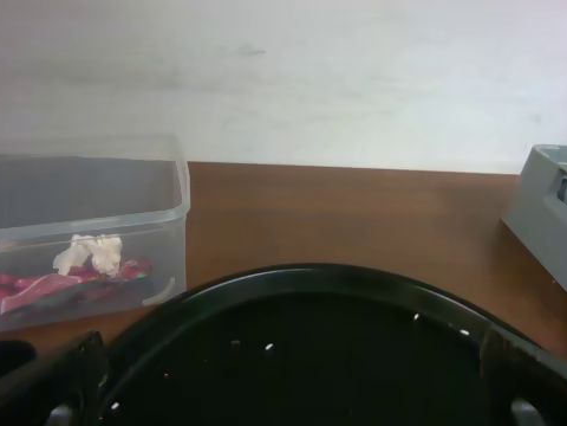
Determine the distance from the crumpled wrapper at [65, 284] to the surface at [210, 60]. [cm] About 35.2cm.
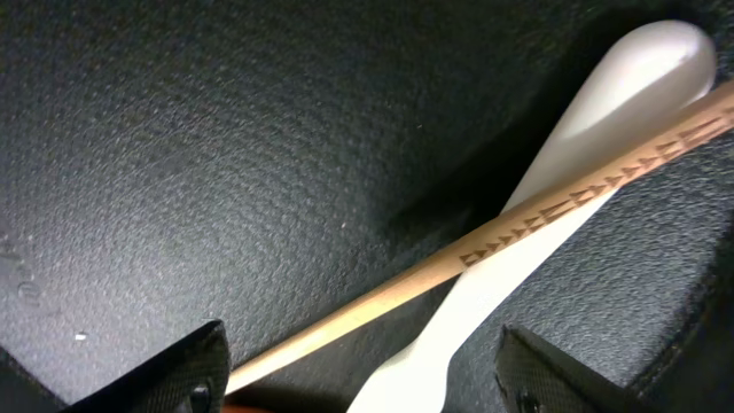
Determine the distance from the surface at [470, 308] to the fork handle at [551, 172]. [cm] About 4.7cm.
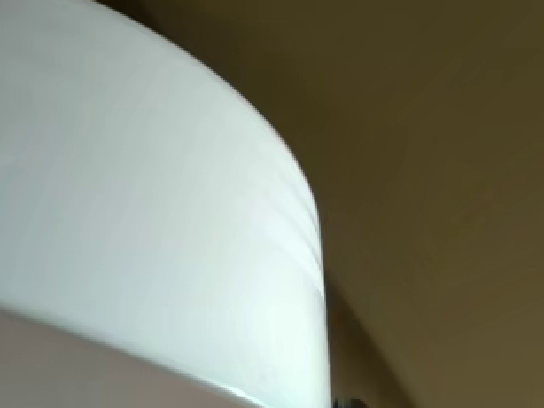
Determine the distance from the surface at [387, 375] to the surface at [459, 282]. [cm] About 13.6cm.
